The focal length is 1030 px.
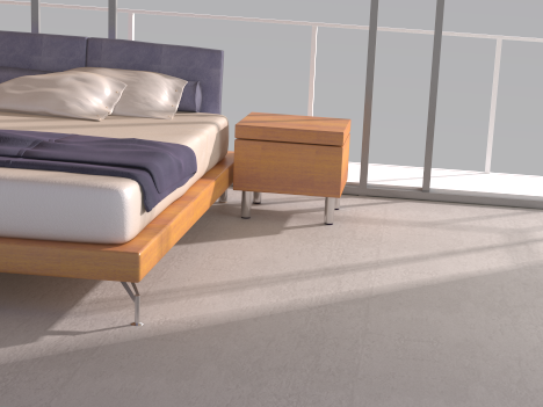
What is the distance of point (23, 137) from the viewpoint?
4.82 m

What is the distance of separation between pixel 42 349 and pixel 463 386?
1.59 metres

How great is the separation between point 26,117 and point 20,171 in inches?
57.3

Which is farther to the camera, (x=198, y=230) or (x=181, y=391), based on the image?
(x=198, y=230)

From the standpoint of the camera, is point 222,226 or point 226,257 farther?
point 222,226

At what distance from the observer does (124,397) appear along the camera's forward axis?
11.8ft

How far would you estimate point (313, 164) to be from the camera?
5.96 metres

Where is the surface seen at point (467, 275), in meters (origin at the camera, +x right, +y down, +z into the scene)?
(0.99, 0.37, 5.16)

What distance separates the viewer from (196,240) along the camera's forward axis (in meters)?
5.62

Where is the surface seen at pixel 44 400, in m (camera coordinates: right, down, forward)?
(-0.75, 0.66, 3.54)

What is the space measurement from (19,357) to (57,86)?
2.43 m

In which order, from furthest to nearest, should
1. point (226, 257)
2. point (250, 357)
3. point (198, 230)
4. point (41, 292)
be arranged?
point (198, 230) → point (226, 257) → point (41, 292) → point (250, 357)

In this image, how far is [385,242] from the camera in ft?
18.8

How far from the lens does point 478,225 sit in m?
6.22

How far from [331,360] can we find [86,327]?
101 cm

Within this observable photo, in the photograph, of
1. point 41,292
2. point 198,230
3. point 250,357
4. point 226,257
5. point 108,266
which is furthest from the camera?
point 198,230

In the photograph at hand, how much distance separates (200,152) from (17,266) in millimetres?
1474

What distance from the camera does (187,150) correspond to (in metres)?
5.14

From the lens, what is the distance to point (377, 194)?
6869 millimetres

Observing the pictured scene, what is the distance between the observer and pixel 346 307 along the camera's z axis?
4.59m

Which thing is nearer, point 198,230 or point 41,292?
point 41,292

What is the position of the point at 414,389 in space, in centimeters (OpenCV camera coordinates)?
(52, 68, 371)

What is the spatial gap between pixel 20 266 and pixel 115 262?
1.28ft
